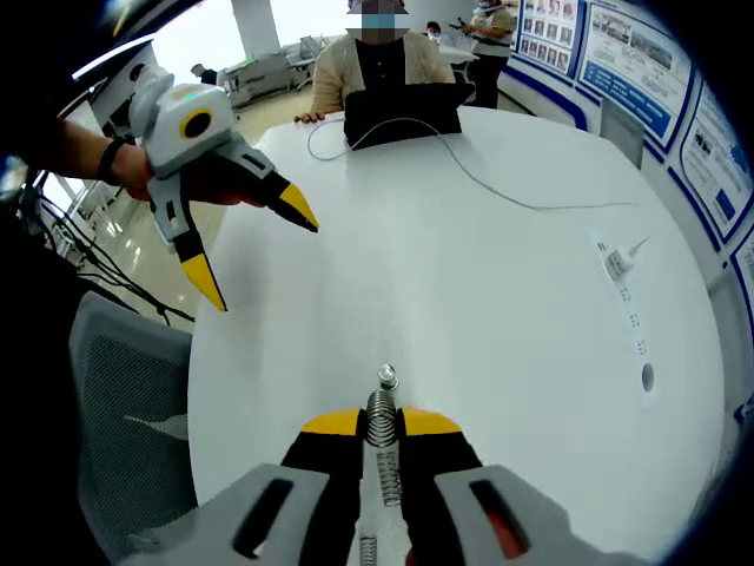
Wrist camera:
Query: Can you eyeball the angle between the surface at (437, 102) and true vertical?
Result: approximately 24 degrees
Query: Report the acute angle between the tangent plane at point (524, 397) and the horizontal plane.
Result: approximately 0 degrees
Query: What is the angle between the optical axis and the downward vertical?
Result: approximately 30 degrees
